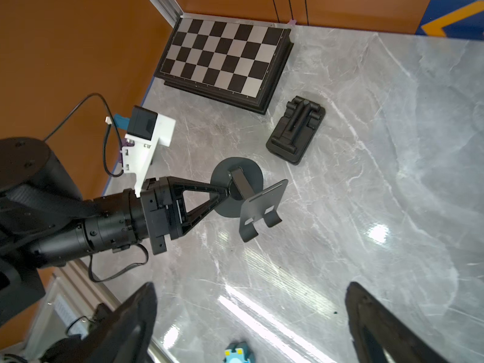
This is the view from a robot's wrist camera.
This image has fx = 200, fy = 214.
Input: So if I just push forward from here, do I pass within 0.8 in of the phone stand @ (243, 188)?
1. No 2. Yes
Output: 1. No
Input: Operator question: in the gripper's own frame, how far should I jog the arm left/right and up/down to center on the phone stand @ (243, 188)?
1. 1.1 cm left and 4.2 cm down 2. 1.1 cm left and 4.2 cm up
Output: 1. 1.1 cm left and 4.2 cm down
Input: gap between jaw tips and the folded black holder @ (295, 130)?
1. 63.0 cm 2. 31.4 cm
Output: 2. 31.4 cm
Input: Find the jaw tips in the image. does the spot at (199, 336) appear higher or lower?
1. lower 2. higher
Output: 1. lower
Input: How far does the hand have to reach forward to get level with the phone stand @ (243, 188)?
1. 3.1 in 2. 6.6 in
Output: 2. 6.6 in
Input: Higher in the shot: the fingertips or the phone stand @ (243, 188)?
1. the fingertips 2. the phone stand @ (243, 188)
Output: 2. the phone stand @ (243, 188)
